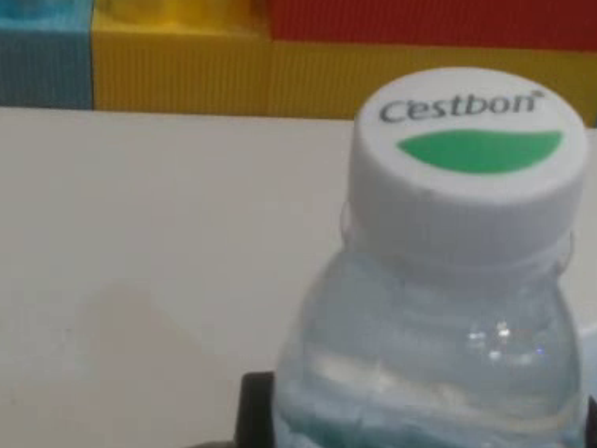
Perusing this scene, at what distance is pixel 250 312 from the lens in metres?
0.424

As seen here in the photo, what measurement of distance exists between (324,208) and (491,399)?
0.339 meters

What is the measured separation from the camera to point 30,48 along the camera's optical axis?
0.772 meters

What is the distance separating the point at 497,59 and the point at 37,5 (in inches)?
15.20

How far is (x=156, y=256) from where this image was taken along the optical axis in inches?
17.50

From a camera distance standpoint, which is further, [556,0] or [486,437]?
[556,0]

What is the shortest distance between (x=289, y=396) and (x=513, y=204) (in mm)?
52

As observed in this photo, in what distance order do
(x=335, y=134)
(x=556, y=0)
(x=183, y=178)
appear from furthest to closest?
1. (x=556, y=0)
2. (x=335, y=134)
3. (x=183, y=178)

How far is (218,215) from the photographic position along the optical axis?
1.551ft

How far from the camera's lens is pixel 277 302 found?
431 mm

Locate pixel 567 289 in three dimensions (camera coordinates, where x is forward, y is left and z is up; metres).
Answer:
(0.463, -0.126, -0.031)

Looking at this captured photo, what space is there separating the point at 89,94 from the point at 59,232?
0.376 meters

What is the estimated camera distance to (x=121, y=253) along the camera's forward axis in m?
0.443

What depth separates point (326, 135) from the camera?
0.537 metres

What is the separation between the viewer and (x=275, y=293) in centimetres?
43.6

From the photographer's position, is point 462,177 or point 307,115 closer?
point 462,177

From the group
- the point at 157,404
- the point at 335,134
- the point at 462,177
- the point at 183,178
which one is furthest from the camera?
the point at 335,134

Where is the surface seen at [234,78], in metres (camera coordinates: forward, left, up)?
(0.815, 0.055, 0.123)

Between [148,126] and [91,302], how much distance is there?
0.138 metres

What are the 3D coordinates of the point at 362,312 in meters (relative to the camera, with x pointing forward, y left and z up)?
(0.154, -0.010, -0.014)

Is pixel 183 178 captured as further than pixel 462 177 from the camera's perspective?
Yes

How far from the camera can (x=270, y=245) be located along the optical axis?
460 mm

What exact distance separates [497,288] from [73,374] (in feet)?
0.898
